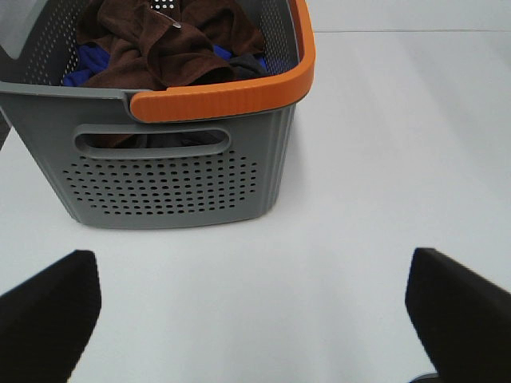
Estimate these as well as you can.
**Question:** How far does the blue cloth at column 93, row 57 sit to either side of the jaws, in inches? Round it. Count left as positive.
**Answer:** 7

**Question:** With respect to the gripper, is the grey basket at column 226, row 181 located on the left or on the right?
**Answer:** left

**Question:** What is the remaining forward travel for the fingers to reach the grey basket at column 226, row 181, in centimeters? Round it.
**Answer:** 24

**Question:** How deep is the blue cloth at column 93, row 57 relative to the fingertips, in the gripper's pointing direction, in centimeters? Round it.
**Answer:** 38

